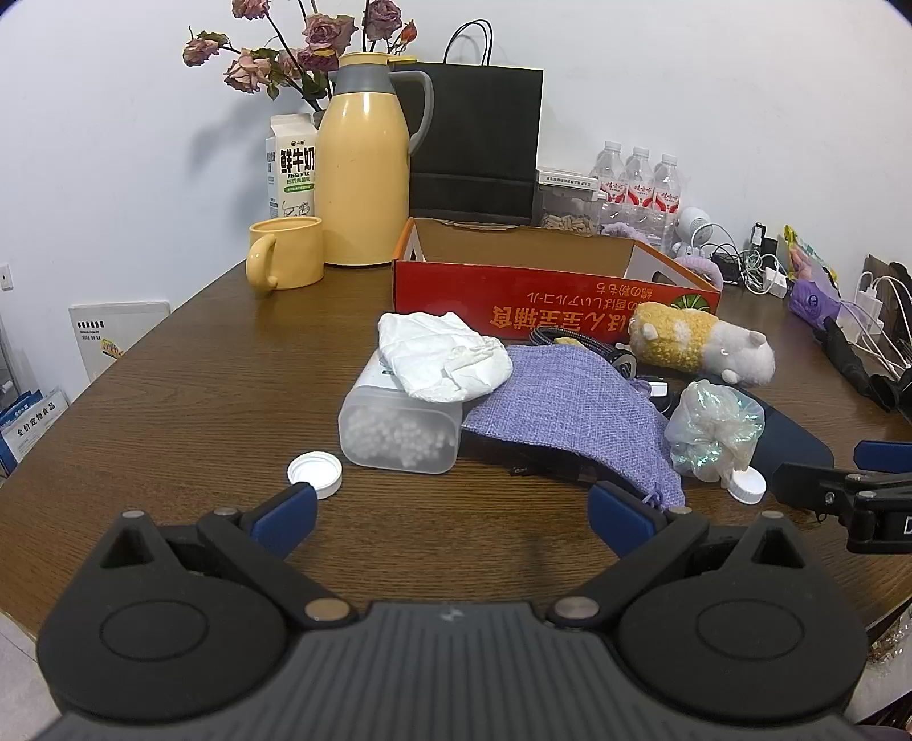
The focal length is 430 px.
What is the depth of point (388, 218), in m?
0.542
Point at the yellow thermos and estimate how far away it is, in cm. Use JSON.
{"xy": [364, 171], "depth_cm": 49.7}
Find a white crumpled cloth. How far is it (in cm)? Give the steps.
Pixel: (438, 357)
Edges: (379, 357), (509, 357)
Size in the image = 509 - 379 = 130 px
Actual size ≈ 7.5 cm
Depth = focal length × actual size / size in the image = 430 × 7.5 / 130 = 24.8 cm
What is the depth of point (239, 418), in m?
0.263
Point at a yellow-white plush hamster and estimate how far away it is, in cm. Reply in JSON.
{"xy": [701, 340], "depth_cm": 30.9}
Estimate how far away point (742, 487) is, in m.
0.214
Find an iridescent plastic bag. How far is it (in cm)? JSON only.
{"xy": [712, 428], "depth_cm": 20.6}
